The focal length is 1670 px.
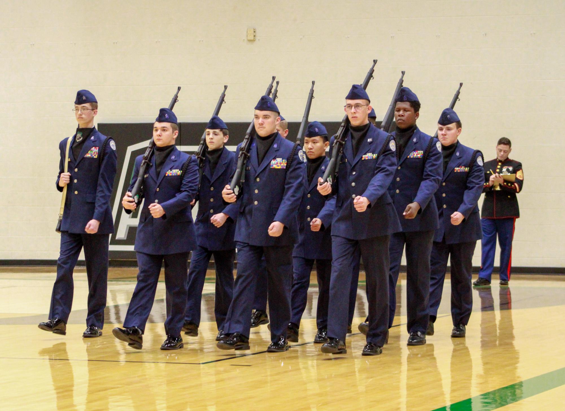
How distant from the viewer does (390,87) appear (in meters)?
26.0

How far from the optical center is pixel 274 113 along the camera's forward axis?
493 inches

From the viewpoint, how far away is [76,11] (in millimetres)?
27906

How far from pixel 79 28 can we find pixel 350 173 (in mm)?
16418

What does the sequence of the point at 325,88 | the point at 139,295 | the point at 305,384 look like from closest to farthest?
the point at 305,384
the point at 139,295
the point at 325,88

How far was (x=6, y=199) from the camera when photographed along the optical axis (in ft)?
92.5

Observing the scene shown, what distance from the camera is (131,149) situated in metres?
27.2

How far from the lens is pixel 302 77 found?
26.6 meters

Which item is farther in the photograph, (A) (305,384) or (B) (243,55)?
(B) (243,55)

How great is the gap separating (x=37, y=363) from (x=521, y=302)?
832 cm

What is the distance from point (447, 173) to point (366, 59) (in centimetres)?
1213

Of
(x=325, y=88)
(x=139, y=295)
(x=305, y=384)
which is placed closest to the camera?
(x=305, y=384)

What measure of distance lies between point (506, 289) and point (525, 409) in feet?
42.6

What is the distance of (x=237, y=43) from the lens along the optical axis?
2705 centimetres

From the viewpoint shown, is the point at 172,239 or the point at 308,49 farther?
the point at 308,49

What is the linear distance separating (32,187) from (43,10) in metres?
2.98

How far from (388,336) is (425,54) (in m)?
12.5

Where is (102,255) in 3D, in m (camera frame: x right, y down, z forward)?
(-1.51, 0.42, 14.09)

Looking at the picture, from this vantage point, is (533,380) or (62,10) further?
(62,10)

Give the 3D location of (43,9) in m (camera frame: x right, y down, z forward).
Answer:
(-4.01, -3.29, 28.05)

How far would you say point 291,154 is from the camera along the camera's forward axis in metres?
12.3

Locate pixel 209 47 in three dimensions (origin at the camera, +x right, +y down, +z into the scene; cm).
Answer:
(-119, -257, 2722)

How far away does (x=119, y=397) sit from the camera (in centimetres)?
913
